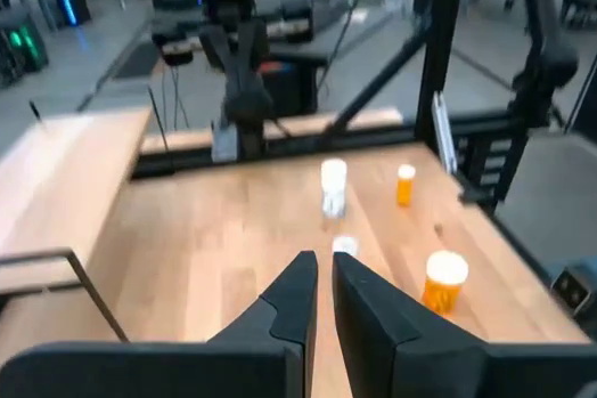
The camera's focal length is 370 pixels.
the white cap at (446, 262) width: 1.8 inches
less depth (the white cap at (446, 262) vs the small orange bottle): The white cap
